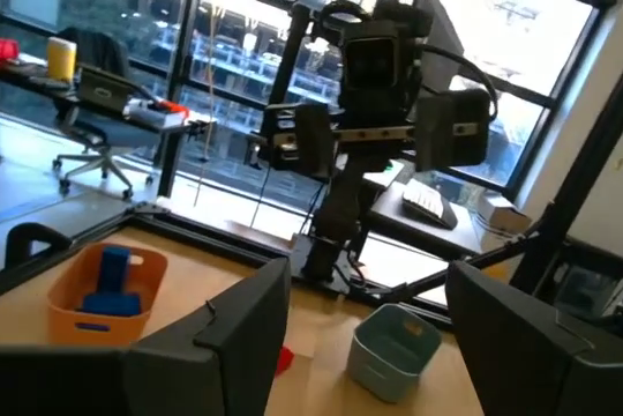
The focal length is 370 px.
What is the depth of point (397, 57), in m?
0.313
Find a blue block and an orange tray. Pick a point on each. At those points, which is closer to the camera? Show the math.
Blue block: pixel (103, 304), depth ~ 45.2 cm
Orange tray: pixel (76, 328), depth ~ 38.8 cm
Depths: 38.8 < 45.2
Closer to the camera: orange tray
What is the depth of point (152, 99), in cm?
200.2
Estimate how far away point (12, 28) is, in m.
3.250
